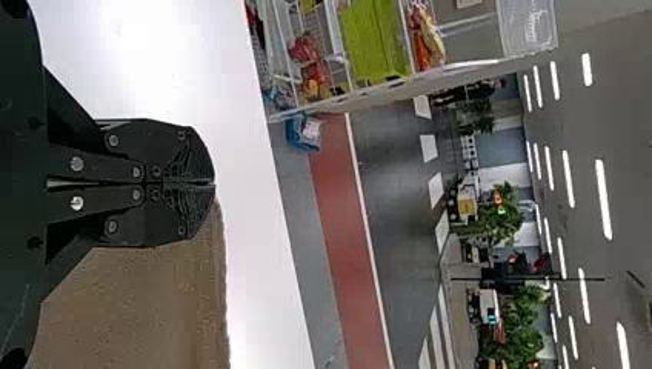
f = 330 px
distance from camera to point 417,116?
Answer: 663.7 cm
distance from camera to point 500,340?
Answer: 861.4 cm
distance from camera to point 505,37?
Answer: 138.5 cm
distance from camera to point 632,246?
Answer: 436.0 cm
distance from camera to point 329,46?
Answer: 185.3 cm
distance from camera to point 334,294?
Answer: 246.7 cm
